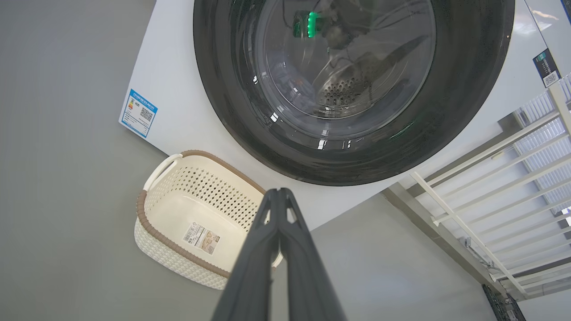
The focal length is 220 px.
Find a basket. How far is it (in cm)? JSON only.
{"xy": [199, 199], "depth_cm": 53.0}
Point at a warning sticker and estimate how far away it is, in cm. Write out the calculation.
Location: (201, 236)
Edges: (187, 230), (216, 245)
Size in pixels = √((216 − 187)² + (245 − 230)²) = 33 px
Real size ≈ 7.4 cm
Depth = focal length × real size ÷ size in pixels = 220 × 7.4 ÷ 33 = 49.3 cm
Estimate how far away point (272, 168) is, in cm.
45.0
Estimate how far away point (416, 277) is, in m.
1.042
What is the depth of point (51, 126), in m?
0.409
